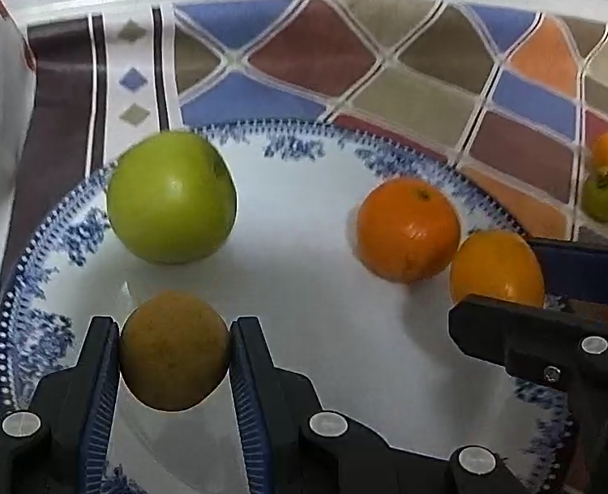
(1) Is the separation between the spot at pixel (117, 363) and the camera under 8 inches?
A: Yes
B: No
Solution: A
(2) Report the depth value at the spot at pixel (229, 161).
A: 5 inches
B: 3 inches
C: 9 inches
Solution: C
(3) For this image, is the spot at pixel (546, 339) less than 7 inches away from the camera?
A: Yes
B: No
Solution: A
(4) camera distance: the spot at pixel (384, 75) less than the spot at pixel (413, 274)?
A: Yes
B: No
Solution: B
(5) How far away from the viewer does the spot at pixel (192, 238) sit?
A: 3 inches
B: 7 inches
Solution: B
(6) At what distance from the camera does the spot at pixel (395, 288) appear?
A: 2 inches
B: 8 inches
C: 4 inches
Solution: B
